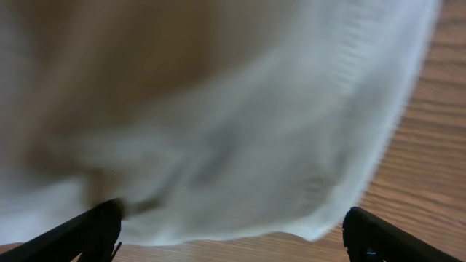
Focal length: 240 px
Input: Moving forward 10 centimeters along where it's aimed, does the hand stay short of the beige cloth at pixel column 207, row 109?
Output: nope
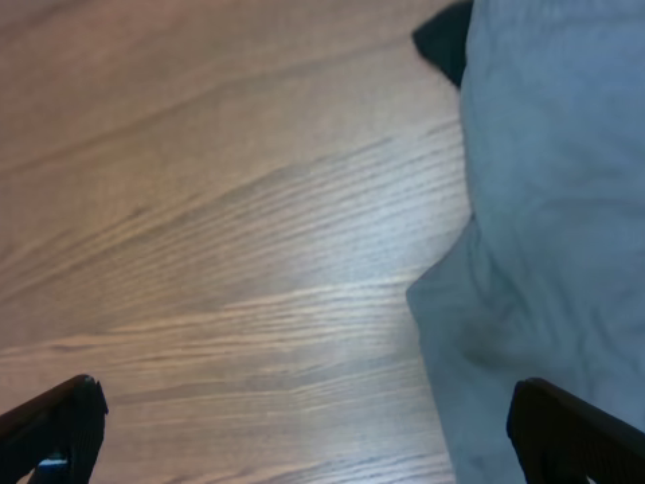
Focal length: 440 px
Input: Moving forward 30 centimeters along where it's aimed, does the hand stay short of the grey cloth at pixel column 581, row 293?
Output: nope
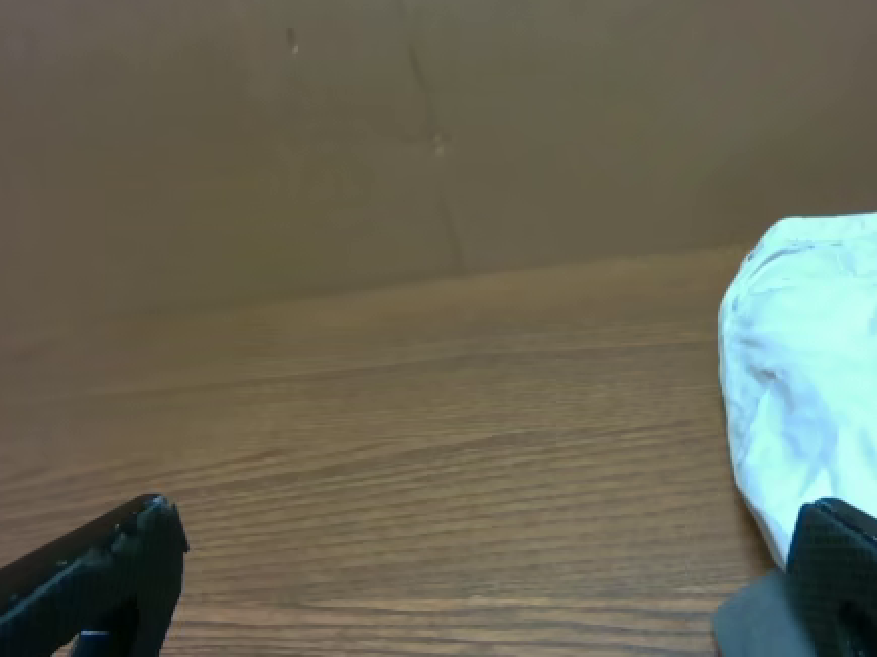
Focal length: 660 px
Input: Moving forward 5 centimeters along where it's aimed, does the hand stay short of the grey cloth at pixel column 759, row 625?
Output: yep
